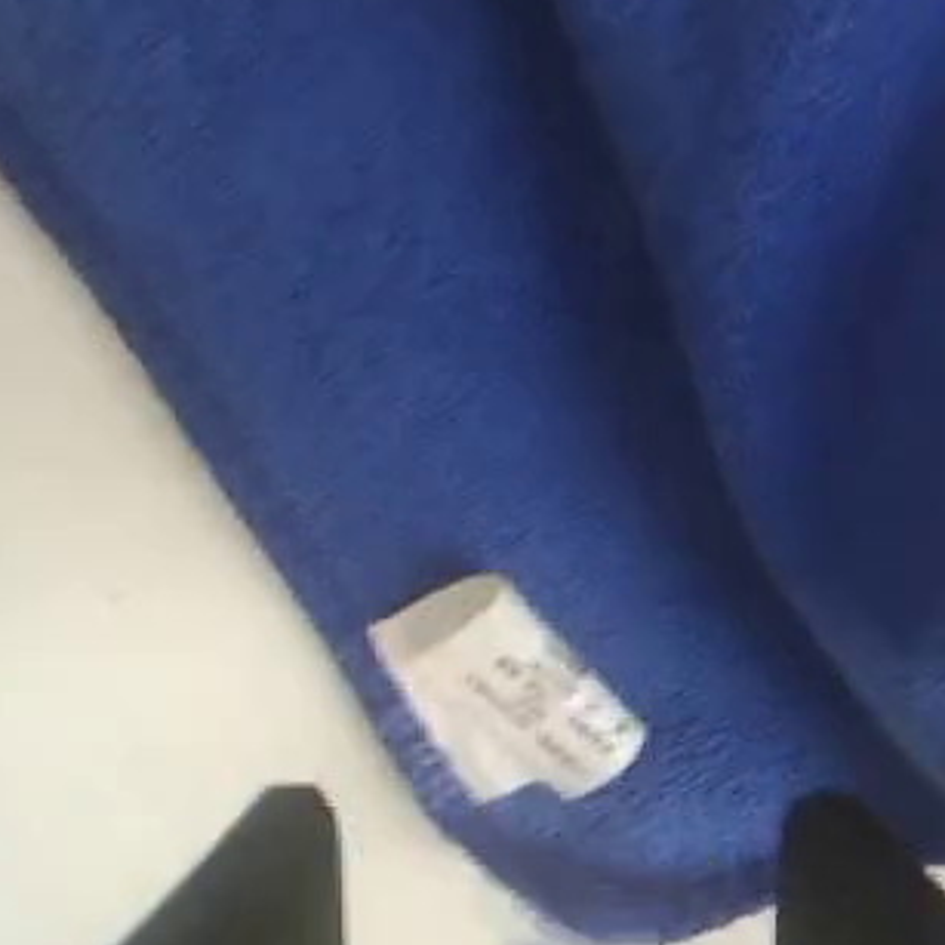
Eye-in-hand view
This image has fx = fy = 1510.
The camera is separated from the small white tag by 164 millimeters.
The object referred to as the small white tag is roughly 28 millimeters long.
